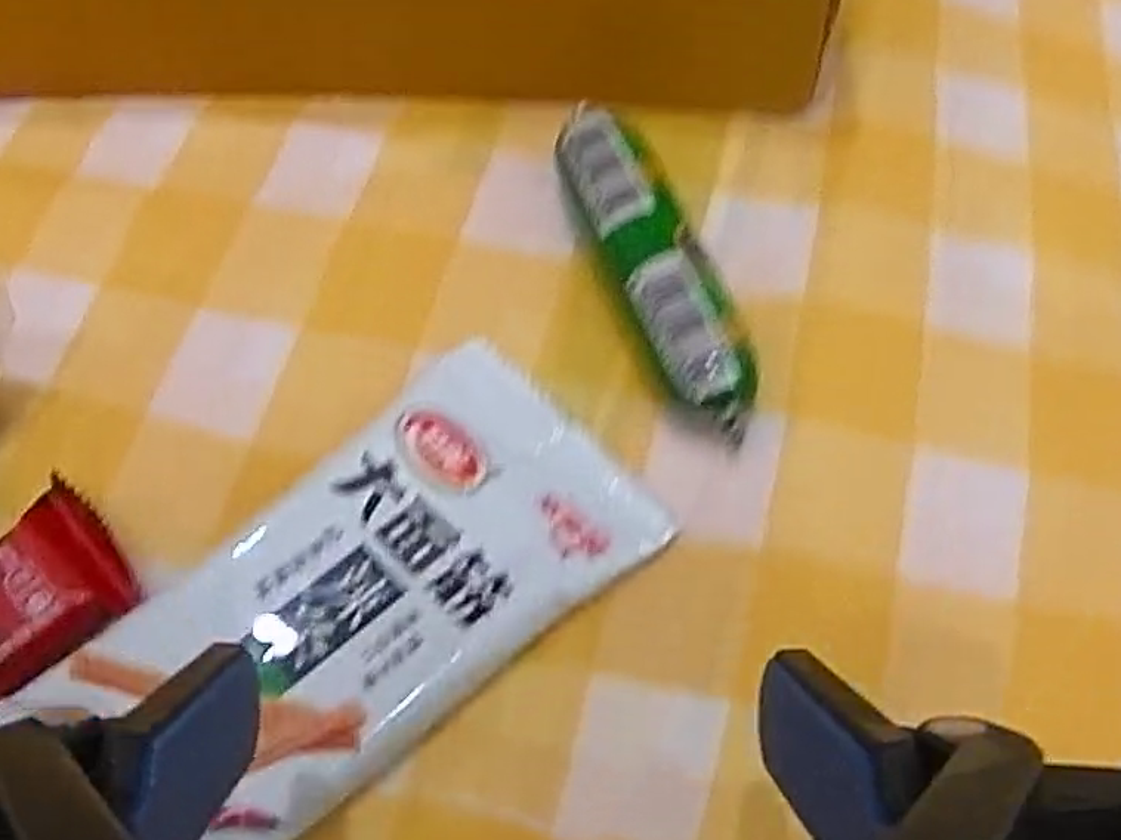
[request] which direction does the green sausage need to be dragged to reach the white noodle-stick packet, right or left?
A. right
B. left
[reply] B. left
[request] If the robot picked up the green sausage and carried it over to the white noodle-stick packet, would it move up or down in the image?
A. up
B. down
[reply] B. down
[request] Is the green sausage more than 3.4 centimeters in width?
A. Yes
B. No
[reply] B. No
